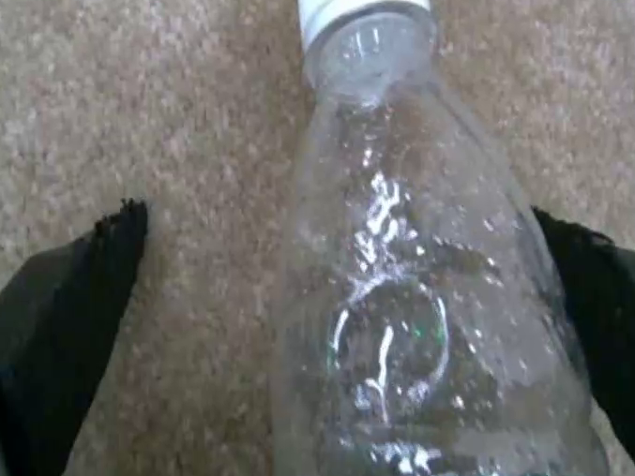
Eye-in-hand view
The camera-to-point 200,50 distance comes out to 12.7 cm.
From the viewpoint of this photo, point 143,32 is 12.4 cm away.
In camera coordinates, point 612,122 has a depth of 16.3 cm.
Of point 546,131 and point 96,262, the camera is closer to point 96,262.
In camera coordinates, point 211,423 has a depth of 10.9 cm.
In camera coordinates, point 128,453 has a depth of 10.3 cm.
